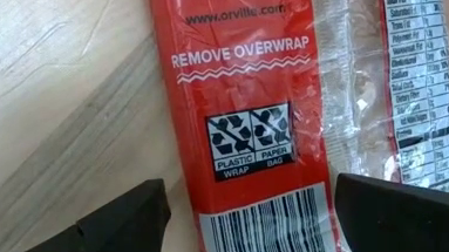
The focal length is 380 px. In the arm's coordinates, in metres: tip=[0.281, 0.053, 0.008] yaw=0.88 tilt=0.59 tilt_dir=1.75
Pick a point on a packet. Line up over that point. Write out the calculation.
Packet: at (239, 100)
Spot straight below the gripper: (247, 193)
Error right in the image ≈ -0.008 m
Error up in the image ≈ 0.025 m
Image right, in the arm's axes = (cos(yaw), sin(yaw)) = (cos(0.88), sin(0.88)) = (0.637, 0.771)
Image up, in the arm's axes = (-sin(yaw), cos(yaw)) = (-0.771, 0.637)
Move = error right · image right + error up · image up = -0.008 · (0.637, 0.771) + 0.025 · (-0.771, 0.637) = (-0.024, 0.010) m
New position = tip + move = (0.281, 0.053) + (-0.024, 0.010) = (0.257, 0.063) m
Distance to move = √((-0.024)² + 0.010²) = 0.026 m
Lined up before moving (within 0.02 m)? 0.026 ≥ 0.02, so no
